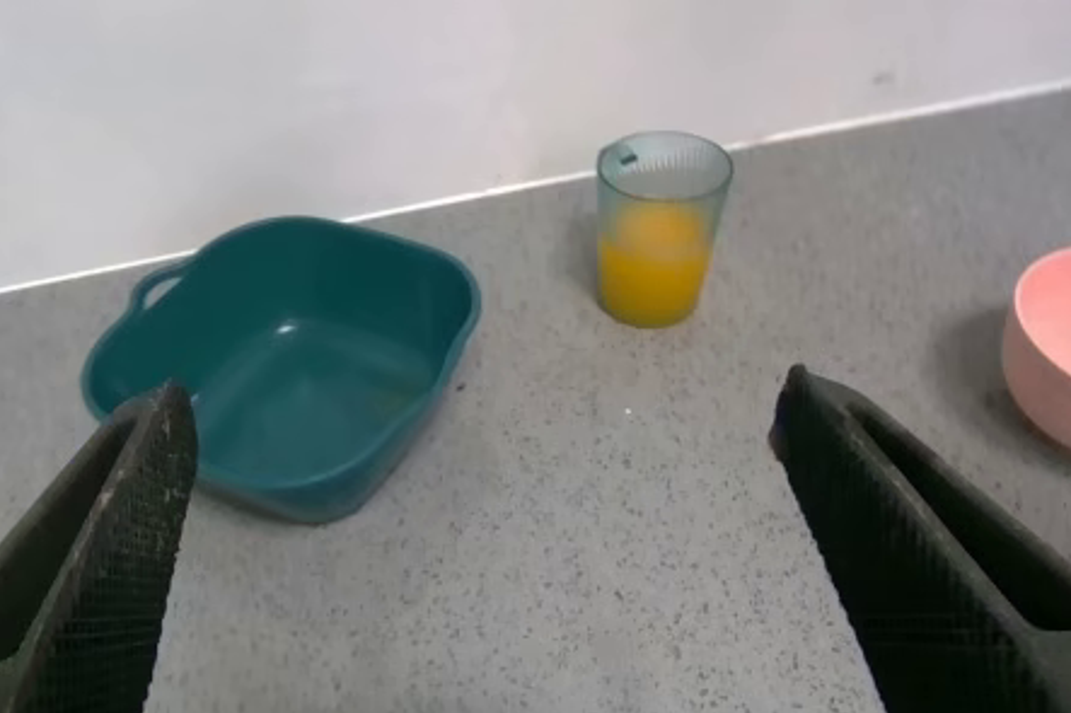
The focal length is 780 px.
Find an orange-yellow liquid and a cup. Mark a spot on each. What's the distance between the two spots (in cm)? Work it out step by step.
Orange-yellow liquid: pixel (653, 240), depth ~ 49.8 cm
Cup: pixel (666, 170), depth ~ 53.1 cm
Difference in the image plane ~ 5.9 cm
Depth difference = 53.1 - 49.8 = 3.3 cm
Distance = sqrt(difference in the image plane**2 + depth difference**2) = sqrt(5.9**2 + 3.3**2) = 6.8 cm
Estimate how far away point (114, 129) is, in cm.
58.8
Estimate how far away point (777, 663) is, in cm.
38.5
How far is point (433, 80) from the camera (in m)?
0.607
